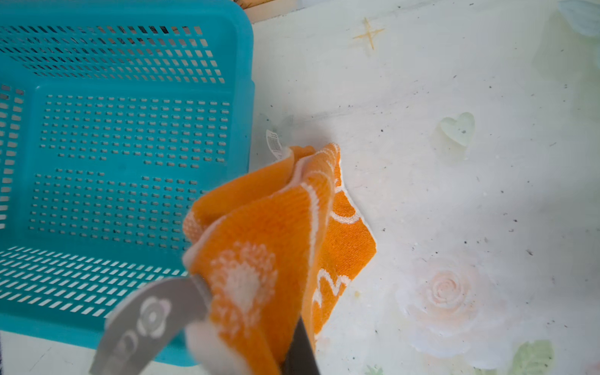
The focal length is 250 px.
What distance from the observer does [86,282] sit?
239 millimetres

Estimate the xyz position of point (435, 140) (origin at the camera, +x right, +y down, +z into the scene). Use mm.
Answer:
(142, -48, 286)

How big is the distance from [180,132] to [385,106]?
0.778 feet

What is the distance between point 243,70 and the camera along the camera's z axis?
0.19 metres

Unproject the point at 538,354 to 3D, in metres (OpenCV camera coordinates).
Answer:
(0.224, 0.146, 0.283)

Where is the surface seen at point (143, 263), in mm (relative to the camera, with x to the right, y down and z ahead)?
(-179, 80, 280)

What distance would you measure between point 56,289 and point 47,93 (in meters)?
0.24

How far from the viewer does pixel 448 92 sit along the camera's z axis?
0.937 feet

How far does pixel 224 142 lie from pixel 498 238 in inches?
11.89

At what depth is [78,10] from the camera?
191 mm

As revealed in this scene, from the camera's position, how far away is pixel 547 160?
28.3 centimetres

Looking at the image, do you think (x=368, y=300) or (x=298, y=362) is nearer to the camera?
(x=298, y=362)

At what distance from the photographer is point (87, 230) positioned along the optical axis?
0.948 feet

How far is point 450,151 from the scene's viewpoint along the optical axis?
286mm

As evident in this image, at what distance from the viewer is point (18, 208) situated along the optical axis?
0.943 ft

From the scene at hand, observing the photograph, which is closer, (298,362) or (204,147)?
(298,362)

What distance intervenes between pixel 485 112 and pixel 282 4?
0.843 feet

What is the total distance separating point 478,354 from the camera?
28.5 centimetres

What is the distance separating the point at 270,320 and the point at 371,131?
0.817 feet

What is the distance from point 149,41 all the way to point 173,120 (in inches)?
3.50

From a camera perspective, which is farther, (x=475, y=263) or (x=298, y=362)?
(x=475, y=263)
